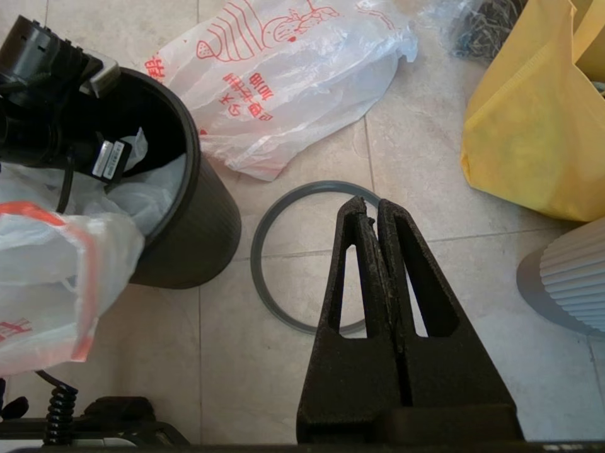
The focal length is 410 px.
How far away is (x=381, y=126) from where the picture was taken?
0.72m

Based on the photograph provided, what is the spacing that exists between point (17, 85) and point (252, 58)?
39.5cm

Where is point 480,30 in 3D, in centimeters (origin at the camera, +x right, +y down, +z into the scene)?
(31.5, -34.8, 68.8)

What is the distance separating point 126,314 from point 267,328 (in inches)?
9.18

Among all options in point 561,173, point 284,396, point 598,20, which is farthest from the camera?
point 284,396

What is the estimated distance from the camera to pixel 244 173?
72.4 cm

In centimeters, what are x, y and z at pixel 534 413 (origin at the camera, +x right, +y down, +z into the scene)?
(34.5, 27.9, 56.7)

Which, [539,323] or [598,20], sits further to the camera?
[539,323]

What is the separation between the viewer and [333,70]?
632mm

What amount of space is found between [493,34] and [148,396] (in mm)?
832

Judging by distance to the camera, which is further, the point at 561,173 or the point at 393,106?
the point at 393,106

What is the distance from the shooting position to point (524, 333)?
1.963 feet

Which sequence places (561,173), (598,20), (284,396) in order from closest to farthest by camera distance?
(598,20) → (561,173) → (284,396)

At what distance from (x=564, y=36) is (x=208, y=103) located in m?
0.49

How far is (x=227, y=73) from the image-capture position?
0.66m

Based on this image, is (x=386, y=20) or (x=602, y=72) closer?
(x=602, y=72)

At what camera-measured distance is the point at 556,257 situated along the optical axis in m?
0.52

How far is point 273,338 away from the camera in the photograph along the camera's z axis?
0.65m

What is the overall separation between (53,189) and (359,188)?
432mm

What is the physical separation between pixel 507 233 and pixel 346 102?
351 mm

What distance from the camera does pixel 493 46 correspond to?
69.6 centimetres

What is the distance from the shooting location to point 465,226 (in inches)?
25.78

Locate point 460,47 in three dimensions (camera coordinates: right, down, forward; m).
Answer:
(0.294, -0.335, 0.729)
